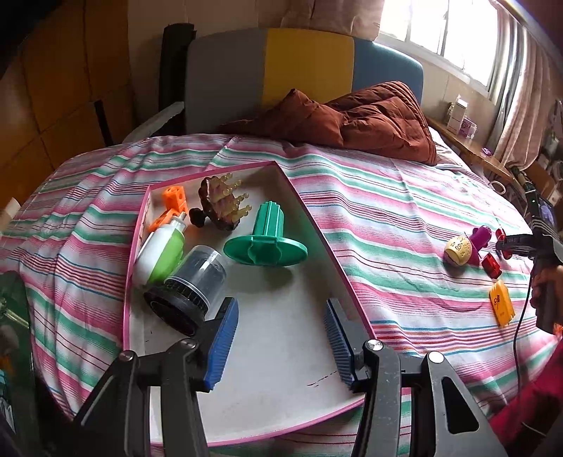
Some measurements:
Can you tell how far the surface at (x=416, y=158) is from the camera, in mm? 424
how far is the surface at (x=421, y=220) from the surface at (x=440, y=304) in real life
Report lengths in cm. 14.3
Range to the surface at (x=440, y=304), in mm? 195
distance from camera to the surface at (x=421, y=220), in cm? 28.3
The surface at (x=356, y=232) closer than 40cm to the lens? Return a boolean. true
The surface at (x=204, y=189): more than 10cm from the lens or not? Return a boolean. true
